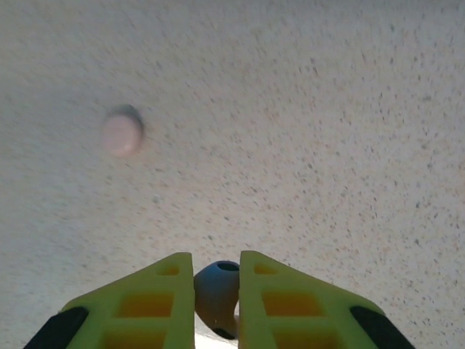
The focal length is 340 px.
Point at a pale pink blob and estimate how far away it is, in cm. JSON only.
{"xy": [122, 132], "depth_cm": 36.9}
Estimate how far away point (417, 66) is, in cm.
31.0
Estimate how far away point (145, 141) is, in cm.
38.2
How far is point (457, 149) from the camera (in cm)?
29.3
